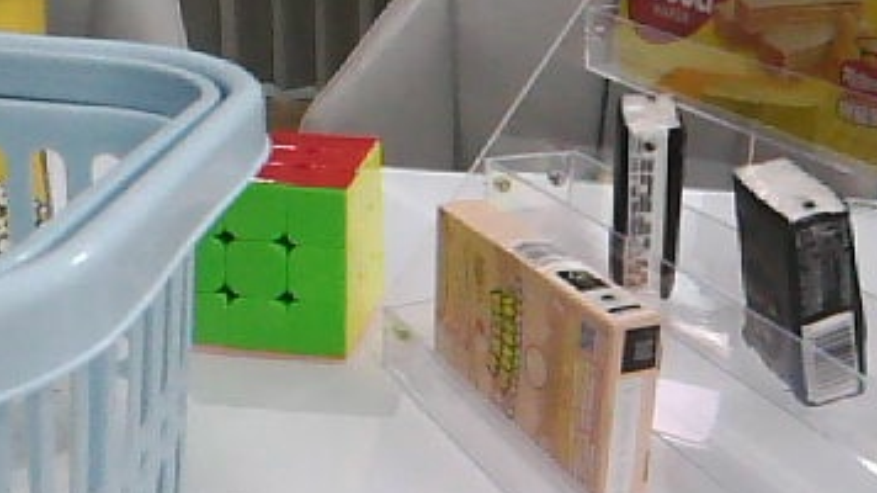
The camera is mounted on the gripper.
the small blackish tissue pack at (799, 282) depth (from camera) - 40 centimeters
